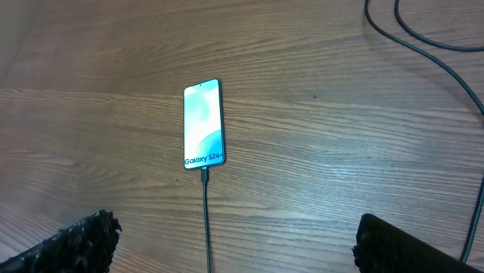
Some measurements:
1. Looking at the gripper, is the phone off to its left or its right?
Left.
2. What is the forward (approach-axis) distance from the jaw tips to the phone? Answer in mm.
303 mm.
